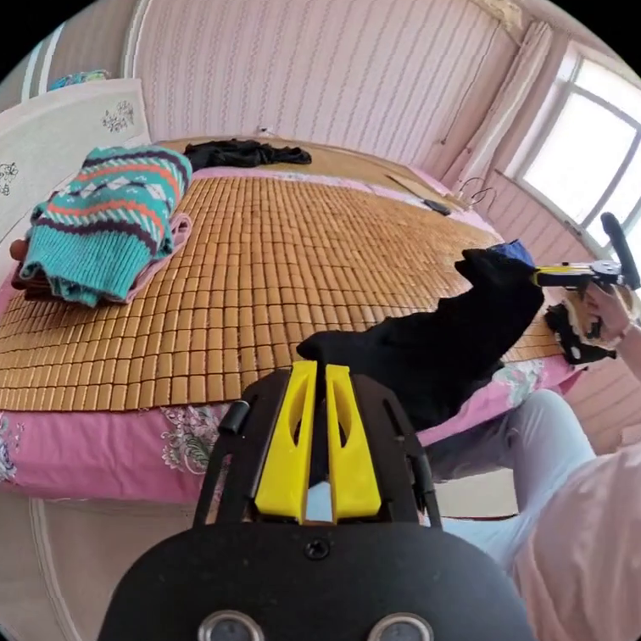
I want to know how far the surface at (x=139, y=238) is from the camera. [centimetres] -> Approx. 34.5 centimetres.
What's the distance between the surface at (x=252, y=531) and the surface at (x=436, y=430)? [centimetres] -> Approx. 46.4 centimetres.
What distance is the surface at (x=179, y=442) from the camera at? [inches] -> Approx. 10.7 inches.
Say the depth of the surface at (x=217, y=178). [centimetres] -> Approx. 89.4 centimetres.
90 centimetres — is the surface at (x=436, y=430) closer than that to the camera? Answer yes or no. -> Yes.
